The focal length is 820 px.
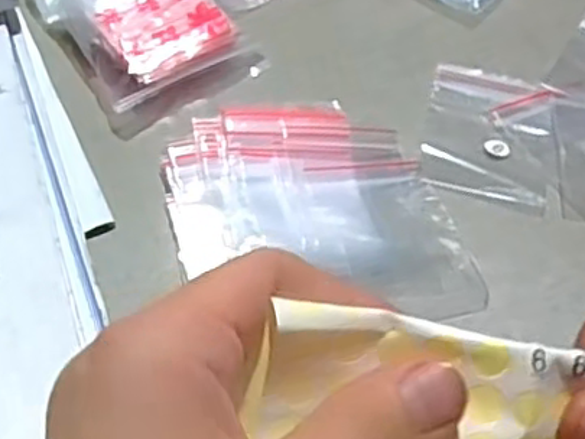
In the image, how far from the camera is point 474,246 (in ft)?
1.025

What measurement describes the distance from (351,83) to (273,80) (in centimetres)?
3.4

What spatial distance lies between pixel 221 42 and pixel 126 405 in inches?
8.73

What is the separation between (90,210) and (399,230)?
117 mm

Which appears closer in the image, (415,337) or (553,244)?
(415,337)

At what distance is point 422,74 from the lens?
368mm

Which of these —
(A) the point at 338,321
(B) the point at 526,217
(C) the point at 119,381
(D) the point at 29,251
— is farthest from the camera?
(B) the point at 526,217

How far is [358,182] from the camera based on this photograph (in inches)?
12.73

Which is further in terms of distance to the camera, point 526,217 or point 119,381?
point 526,217

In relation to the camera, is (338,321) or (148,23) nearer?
(338,321)

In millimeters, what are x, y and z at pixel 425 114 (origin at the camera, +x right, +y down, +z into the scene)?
(55, -44, 351)

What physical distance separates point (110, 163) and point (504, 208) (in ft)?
0.509

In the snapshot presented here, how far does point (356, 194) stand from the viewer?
31.9 cm

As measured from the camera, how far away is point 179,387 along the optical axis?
0.172 m

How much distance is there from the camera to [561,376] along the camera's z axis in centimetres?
22.0

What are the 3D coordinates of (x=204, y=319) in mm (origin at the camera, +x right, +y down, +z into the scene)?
(-20, 23, 184)

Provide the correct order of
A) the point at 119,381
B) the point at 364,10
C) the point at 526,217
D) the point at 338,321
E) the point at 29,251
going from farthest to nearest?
the point at 364,10 > the point at 526,217 > the point at 29,251 > the point at 338,321 > the point at 119,381

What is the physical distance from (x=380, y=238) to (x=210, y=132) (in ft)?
0.259

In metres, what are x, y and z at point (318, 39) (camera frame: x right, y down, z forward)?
(0.012, -0.082, 0.380)

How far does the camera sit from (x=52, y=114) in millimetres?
338

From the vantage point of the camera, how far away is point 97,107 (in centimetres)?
34.7

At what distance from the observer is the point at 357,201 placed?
1.040 feet

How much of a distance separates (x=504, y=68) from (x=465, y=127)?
4.5 centimetres
